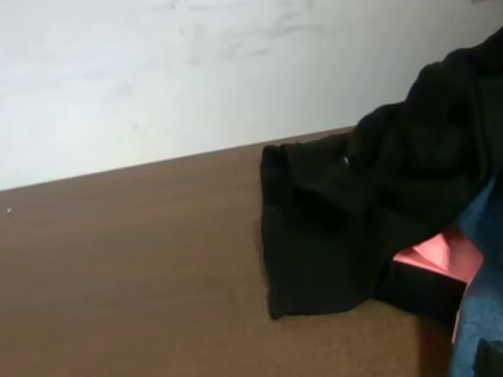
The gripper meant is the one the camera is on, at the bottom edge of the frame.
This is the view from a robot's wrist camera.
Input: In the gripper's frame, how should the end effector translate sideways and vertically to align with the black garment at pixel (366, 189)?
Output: right by 11.3 centimetres and down by 6.9 centimetres
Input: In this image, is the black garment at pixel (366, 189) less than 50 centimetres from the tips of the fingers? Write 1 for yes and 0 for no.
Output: 1
